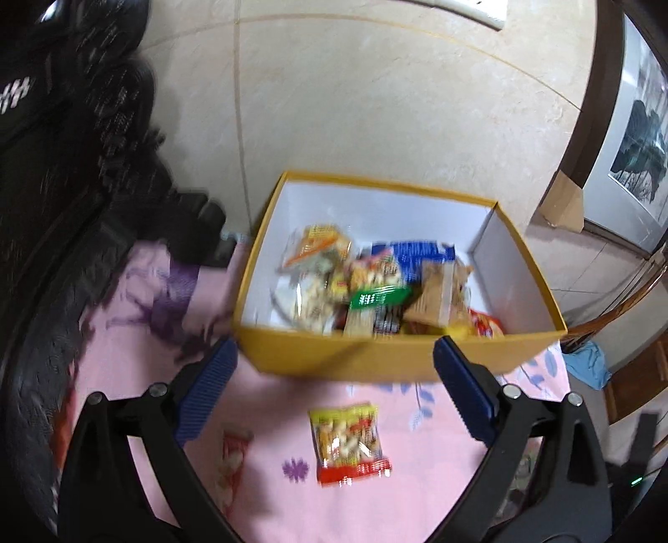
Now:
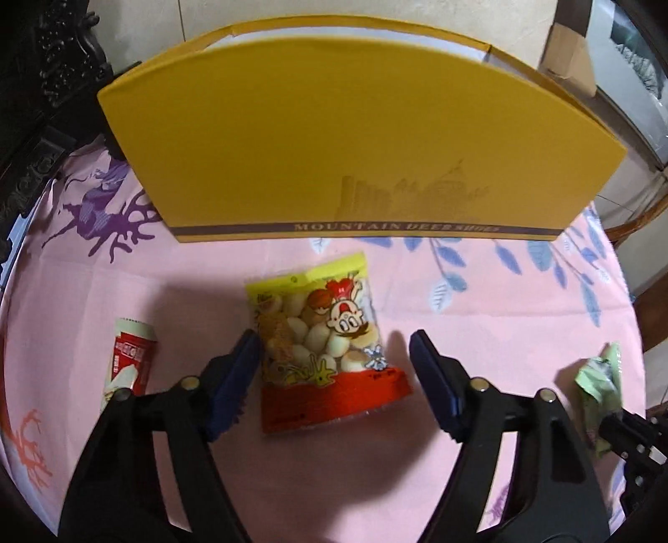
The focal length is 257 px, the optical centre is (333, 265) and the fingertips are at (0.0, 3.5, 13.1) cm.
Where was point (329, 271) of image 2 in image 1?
[359, 410]
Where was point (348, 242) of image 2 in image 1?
[368, 390]
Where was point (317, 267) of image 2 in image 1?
[352, 406]
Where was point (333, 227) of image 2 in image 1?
[360, 376]
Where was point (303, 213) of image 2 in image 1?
[343, 365]
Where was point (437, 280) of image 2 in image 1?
[415, 411]
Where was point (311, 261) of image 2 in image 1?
[347, 399]
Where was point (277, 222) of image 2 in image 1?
[327, 370]
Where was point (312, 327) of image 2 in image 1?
[350, 439]
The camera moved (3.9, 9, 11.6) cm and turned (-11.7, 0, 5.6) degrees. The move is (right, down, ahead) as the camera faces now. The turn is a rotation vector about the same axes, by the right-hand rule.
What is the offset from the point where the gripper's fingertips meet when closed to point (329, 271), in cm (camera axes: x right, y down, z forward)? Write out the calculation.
In image 1: (359, 410)
Lens distortion: too large to triangulate
Depth ≈ 13.6 cm
Right of the camera = (x − centre x) × depth / focal length = (329 − 333) × 13.6 / 257 = -0.2 cm
Down from the camera = (y − centre y) × depth / focal length = (271 − 265) × 13.6 / 257 = 0.3 cm
From the fingertips = (right, down, depth) − fingertips = (-0.2, 0.3, 13.6) − (0.0, 3.5, 13.1) = (-0.2, -3.2, 0.5) cm
Between the fingers? no
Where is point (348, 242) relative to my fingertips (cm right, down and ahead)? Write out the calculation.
In image 1: (368, 390)
Lens distortion: too large to triangulate
Depth ≈ 16.2 cm
Right of the camera = (x − centre x) × depth / focal length = (348 − 333) × 16.2 / 257 = 0.9 cm
Down from the camera = (y − centre y) × depth / focal length = (242 − 265) × 16.2 / 257 = -1.4 cm
From the fingertips = (right, down, depth) − fingertips = (0.9, -1.4, 16.2) − (0.0, 3.5, 13.1) = (0.9, -4.9, 3.1) cm
Between the fingers? no
